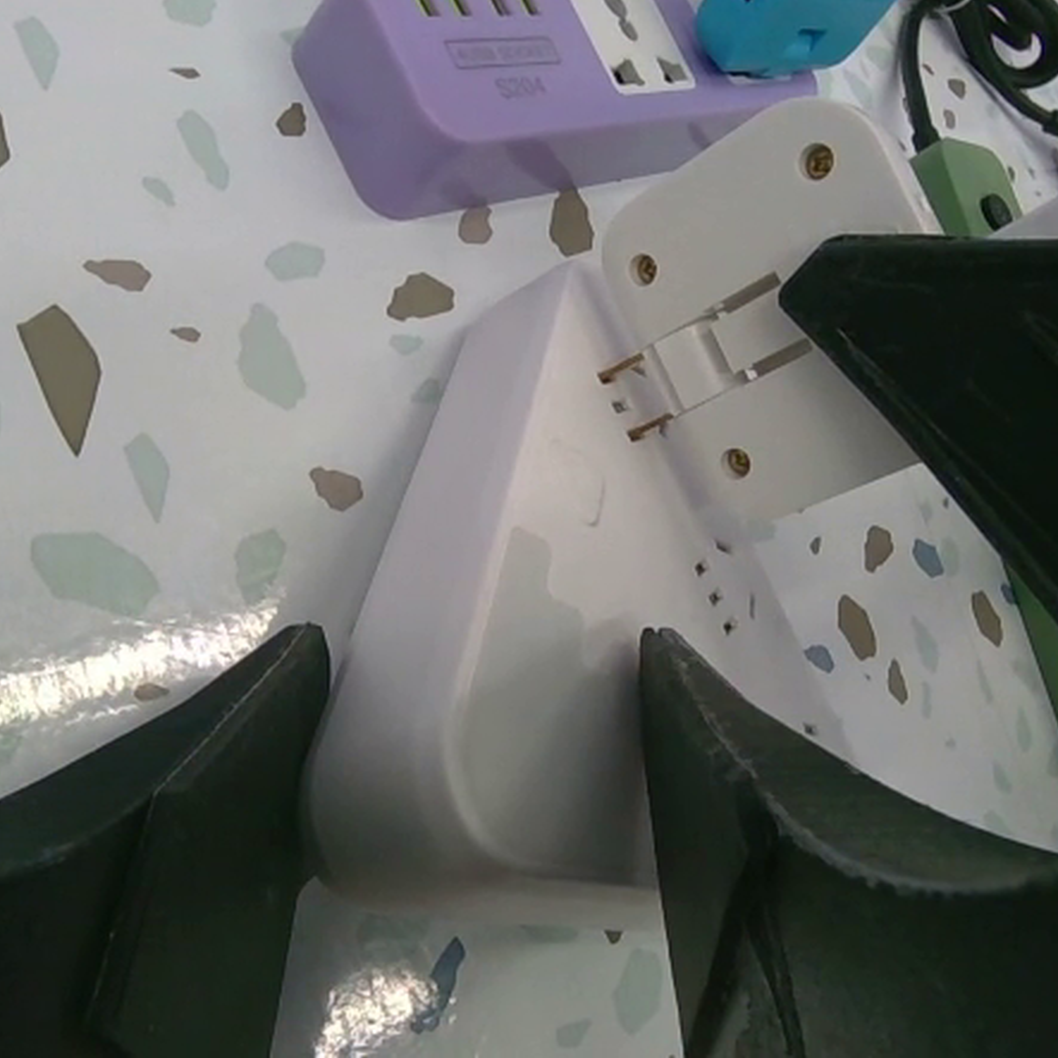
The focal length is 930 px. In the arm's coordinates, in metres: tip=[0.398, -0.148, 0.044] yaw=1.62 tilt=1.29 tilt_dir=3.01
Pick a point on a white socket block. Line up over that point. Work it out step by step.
White socket block: at (517, 533)
Spot straight below the gripper: (479, 646)
Offset right in the picture ≈ -0.002 m
Offset up in the picture ≈ 0.014 m
Picture right, in the arm's axes = (cos(yaw), sin(yaw)) = (cos(1.62), sin(1.62)) = (-0.049, 0.999)
Picture up, in the arm's axes = (-sin(yaw), cos(yaw)) = (-0.999, -0.049)
Move = offset right × picture right + offset up × picture up = -0.002 × (-0.049, 0.999) + 0.014 × (-0.999, -0.049) = (-0.014, -0.003) m
New position = tip + move = (0.398, -0.148) + (-0.014, -0.003) = (0.384, -0.151) m
Length of the move = √((-0.014)² + (-0.003)²) = 0.014 m
Lined up before the move (within 0.02 m)? 0.014 < 0.02, so yes
